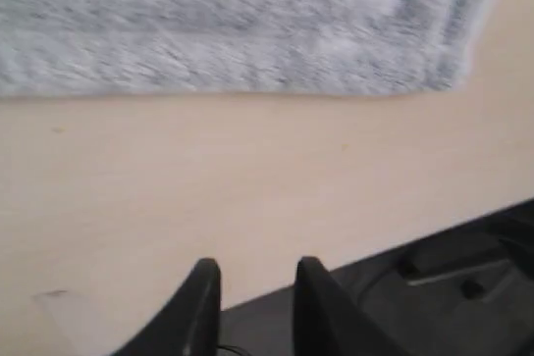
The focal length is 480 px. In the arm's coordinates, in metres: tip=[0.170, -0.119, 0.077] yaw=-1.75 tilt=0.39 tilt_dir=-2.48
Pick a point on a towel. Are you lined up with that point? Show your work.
Towel: at (48, 23)
Going straight down, the gripper lands at: (193, 121)
Error right in the image ≈ -0.043 m
Error up in the image ≈ 0.043 m
Image right, in the arm's axes = (cos(yaw), sin(yaw)) = (cos(-1.75), sin(-1.75)) = (-0.178, -0.984)
Image up, in the arm's axes = (-sin(yaw), cos(yaw)) = (0.984, -0.178)
Move = error right * image right + error up * image up = -0.043 * (-0.178, -0.984) + 0.043 * (0.984, -0.178) = (0.050, 0.035) m
Goal = tip + move = (0.170, -0.119) + (0.050, 0.035) = (0.220, -0.084) m
Distance to move = sqrt(0.050^2 + 0.035^2) = 0.061 m
Lined up (within 0.02 m)? 0.061 >= 0.02, so no
